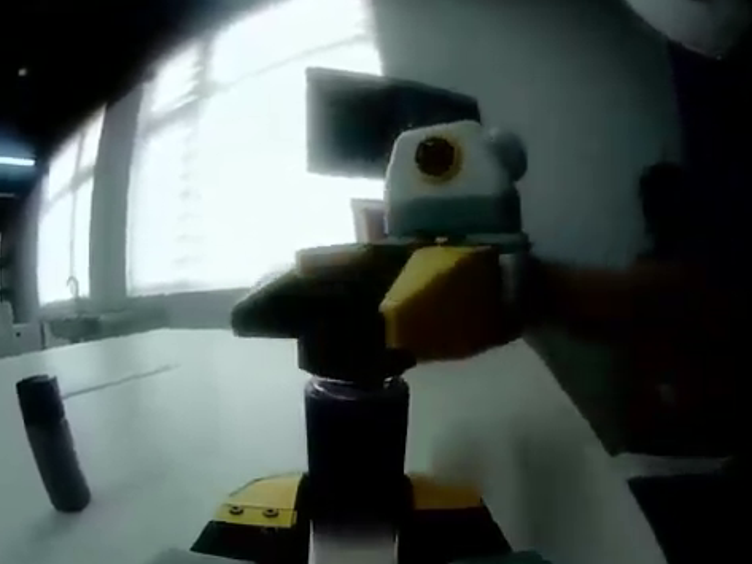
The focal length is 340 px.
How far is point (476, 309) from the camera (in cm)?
8.7
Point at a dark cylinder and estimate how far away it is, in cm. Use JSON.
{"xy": [356, 423], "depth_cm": 9.4}
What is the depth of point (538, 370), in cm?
41.3
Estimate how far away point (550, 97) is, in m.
0.87
